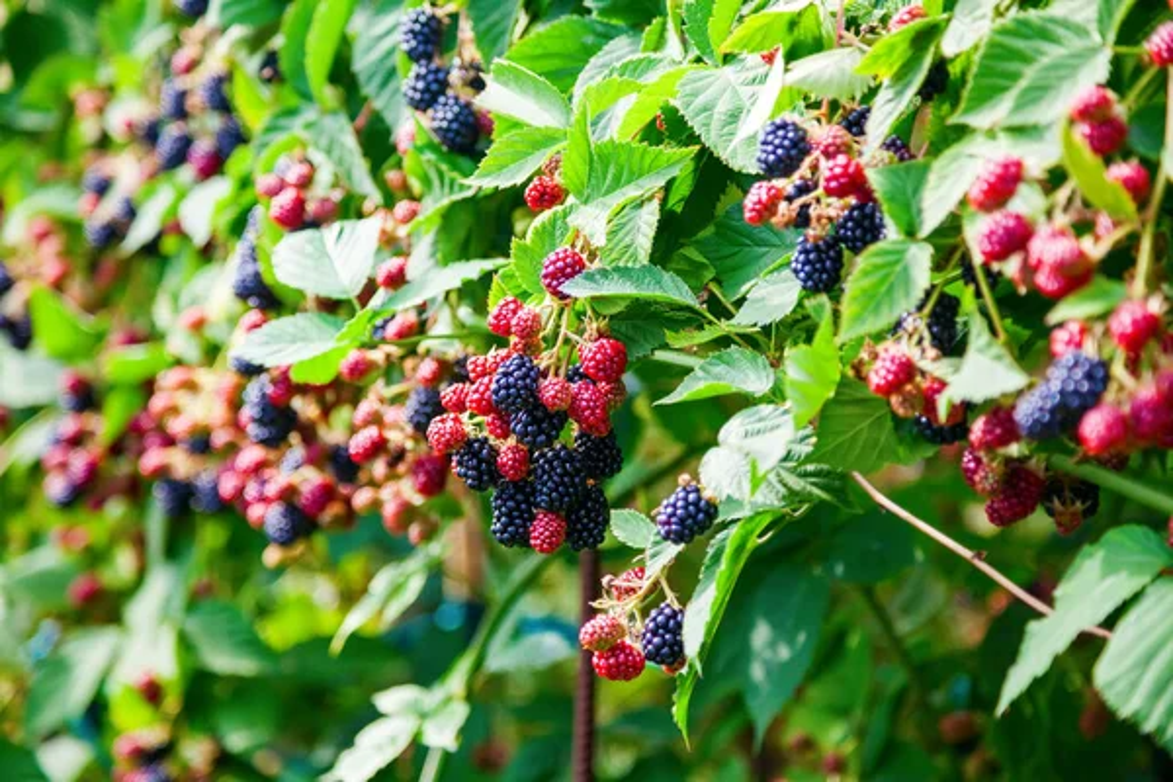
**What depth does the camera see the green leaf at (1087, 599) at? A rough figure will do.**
58 cm

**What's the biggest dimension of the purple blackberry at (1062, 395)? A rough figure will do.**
3 cm

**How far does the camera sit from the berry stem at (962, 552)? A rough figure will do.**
67 cm

